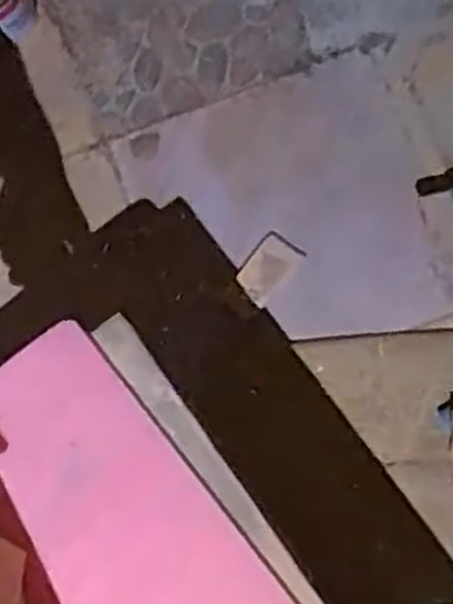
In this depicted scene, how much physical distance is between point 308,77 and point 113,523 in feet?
2.260

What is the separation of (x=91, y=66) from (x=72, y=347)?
1.902ft

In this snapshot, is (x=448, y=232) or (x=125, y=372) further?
(x=448, y=232)

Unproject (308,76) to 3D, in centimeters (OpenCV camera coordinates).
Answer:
(11.2, -30.8, 117.1)

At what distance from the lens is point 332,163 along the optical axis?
1150 mm

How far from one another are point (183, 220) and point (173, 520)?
0.534 m

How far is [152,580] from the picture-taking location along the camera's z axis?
0.711 meters

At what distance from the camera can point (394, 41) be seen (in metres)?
1.165

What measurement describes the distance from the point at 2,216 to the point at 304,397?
1.566 feet

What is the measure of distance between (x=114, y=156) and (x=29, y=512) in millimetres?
599

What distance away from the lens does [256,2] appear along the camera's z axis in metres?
1.169

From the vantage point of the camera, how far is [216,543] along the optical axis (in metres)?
0.714

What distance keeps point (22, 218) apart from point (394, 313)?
51.5 centimetres

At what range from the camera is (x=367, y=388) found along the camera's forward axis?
1.113 meters

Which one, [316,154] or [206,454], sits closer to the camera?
[206,454]

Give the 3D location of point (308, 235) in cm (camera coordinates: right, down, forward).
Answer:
(10.8, -9.0, 116.0)

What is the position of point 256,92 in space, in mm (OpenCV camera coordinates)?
(41, -285, 1164)

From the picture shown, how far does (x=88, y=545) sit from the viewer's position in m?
0.720

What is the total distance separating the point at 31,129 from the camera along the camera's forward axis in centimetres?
119.3

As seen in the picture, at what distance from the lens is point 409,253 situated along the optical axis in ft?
3.709

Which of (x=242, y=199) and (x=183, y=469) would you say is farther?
(x=242, y=199)
